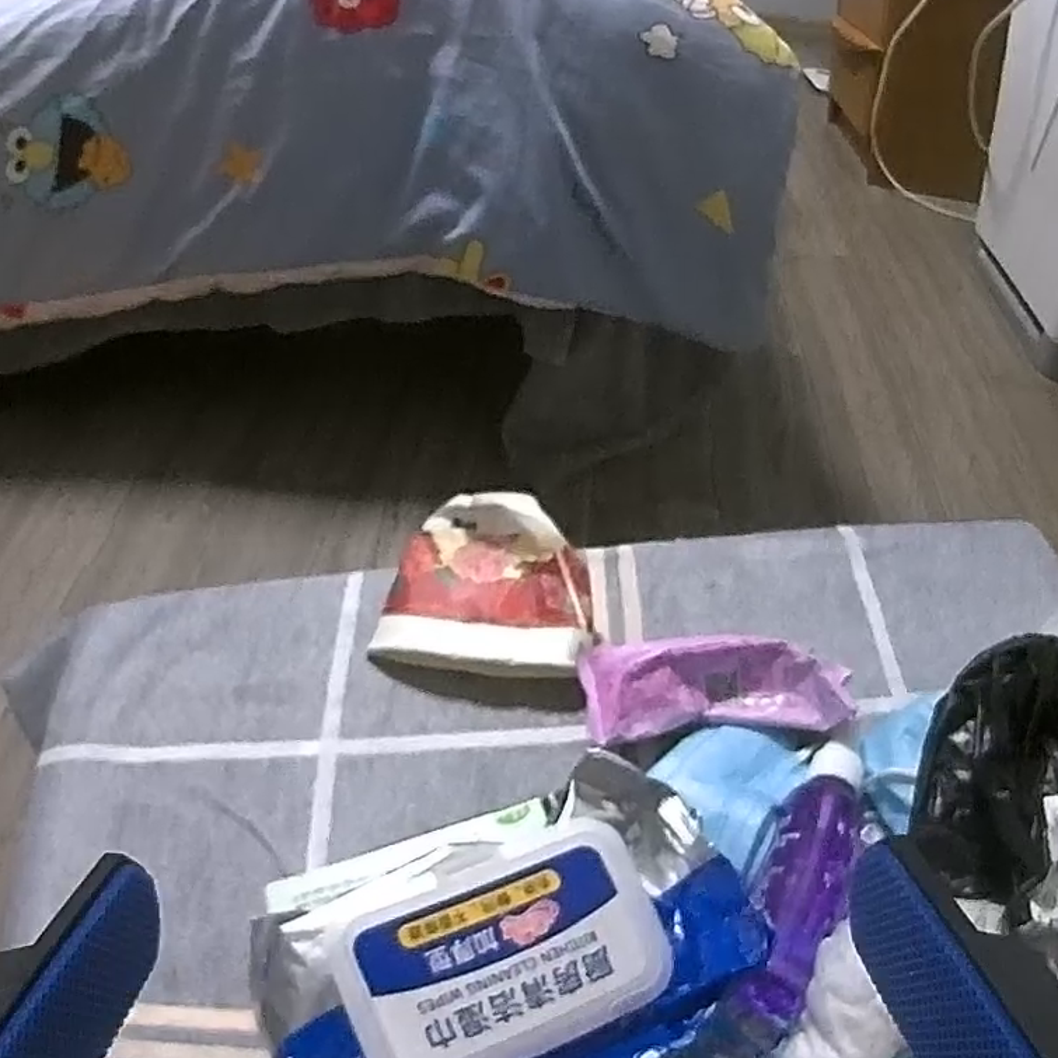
If someone who confuses left with right were asked to point at the object on the left here, which would they point at, the crushed red floral paper cup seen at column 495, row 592 or the white lid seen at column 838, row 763?
the white lid
If I drag the crushed red floral paper cup straight away from the white lid, which way does it move in the image, left or right?
left
Scanning this photo from top to bottom, which do you reach first, the crushed red floral paper cup or the white lid?
the crushed red floral paper cup
If the photo is rotated 90 degrees clockwise, which ends up farther left: the white lid or the crushed red floral paper cup?
the white lid
